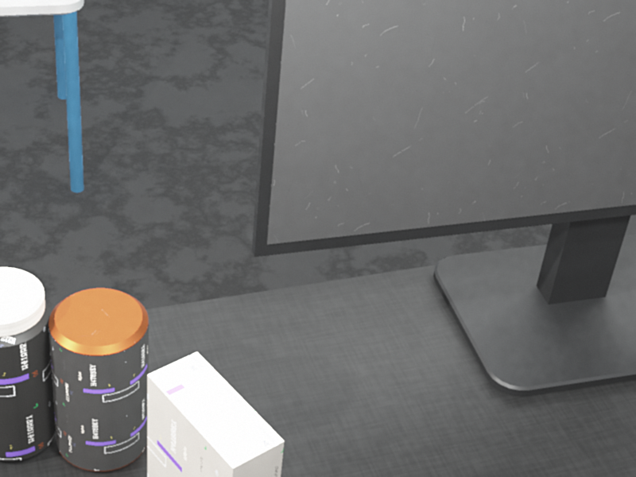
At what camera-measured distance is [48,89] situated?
293.5 centimetres

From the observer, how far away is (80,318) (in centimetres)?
80.8

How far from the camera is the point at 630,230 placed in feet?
8.821

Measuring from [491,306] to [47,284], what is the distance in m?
1.513

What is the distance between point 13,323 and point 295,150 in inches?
8.85

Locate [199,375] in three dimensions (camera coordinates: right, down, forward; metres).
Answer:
(-0.070, 0.081, 0.712)

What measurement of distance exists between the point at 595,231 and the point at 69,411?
449 mm

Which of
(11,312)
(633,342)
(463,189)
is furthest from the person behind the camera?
(633,342)

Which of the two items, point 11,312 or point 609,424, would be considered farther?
point 609,424

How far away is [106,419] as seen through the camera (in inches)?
32.54

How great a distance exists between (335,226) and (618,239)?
0.261 meters

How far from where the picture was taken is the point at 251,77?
10.043 ft

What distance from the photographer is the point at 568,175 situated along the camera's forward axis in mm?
934

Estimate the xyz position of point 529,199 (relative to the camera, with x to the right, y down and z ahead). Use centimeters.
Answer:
(16.4, -3.0, 93.8)

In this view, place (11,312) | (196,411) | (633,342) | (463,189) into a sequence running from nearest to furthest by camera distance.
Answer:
(196,411)
(11,312)
(463,189)
(633,342)

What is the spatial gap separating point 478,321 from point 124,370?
0.334 m

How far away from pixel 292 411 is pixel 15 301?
0.786 feet

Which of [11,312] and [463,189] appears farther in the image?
[463,189]

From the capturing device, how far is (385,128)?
33.73 inches

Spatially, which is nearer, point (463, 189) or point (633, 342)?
point (463, 189)

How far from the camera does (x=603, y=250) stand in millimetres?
1012

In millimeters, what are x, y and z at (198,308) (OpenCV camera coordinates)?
(-100, 59, 1008)

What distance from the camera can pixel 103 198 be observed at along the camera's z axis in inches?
102.87
